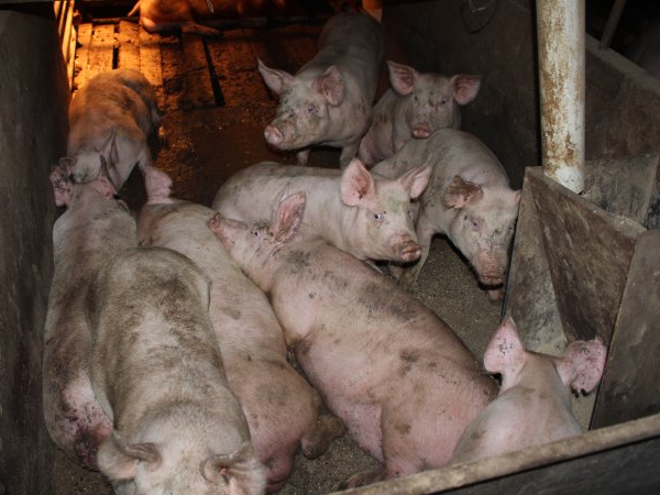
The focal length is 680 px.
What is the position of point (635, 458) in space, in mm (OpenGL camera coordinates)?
(868, -600, -1963)

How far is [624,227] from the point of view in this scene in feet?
8.70

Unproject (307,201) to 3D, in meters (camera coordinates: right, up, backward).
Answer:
(-0.15, 0.30, -4.49)

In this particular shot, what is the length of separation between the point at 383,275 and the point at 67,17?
19.0 ft

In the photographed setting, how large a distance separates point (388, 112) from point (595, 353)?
11.2 ft

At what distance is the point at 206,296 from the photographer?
327 centimetres

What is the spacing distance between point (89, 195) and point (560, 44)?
116 inches

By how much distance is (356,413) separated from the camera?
11.2ft

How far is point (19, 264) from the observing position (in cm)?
344

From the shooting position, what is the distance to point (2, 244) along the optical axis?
318 cm

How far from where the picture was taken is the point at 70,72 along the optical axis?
23.4 feet

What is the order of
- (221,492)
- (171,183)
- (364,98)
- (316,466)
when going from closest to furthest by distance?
(221,492), (316,466), (171,183), (364,98)

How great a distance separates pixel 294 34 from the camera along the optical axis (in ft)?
27.2

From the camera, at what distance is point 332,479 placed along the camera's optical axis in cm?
346

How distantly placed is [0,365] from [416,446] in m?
1.84

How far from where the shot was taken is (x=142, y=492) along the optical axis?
7.16 ft

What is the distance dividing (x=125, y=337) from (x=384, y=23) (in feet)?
19.8

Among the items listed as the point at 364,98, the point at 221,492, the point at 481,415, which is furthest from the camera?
the point at 364,98

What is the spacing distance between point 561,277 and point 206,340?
5.47 ft

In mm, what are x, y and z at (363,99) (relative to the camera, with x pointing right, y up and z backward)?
(274, 1209, -5586)

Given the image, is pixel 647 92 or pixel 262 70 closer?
pixel 647 92

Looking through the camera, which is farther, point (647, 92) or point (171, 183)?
point (171, 183)

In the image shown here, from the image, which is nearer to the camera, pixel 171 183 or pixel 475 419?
pixel 475 419
